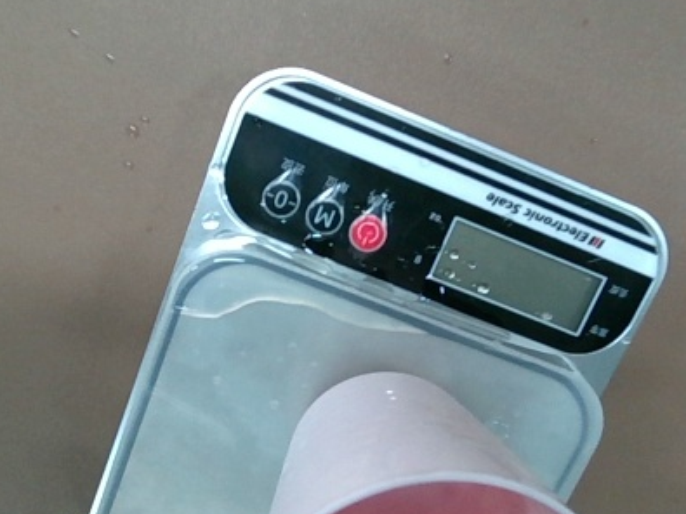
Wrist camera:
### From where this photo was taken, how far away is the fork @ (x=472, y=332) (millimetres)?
Fork not visible.

### Straight-line distance, the surface at (x=502, y=2) to the scale @ (x=263, y=443) (millimetres)?
159 millimeters.

### what is distance of the surface at (x=572, y=299) to the camera
Report lengths in millimetres.
221 millimeters.

### depth from camera for the surface at (x=676, y=233)
Report lengths in millimetres.
240 millimeters.

